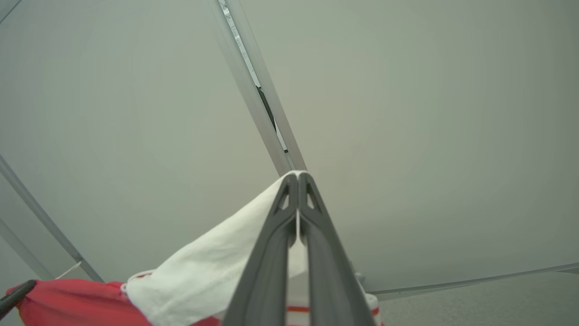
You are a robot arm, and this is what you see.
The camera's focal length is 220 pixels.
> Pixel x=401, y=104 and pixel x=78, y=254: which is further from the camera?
Pixel x=78, y=254.
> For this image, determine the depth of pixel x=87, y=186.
67.2 centimeters.
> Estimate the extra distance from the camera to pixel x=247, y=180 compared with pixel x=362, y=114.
12.9 centimeters.
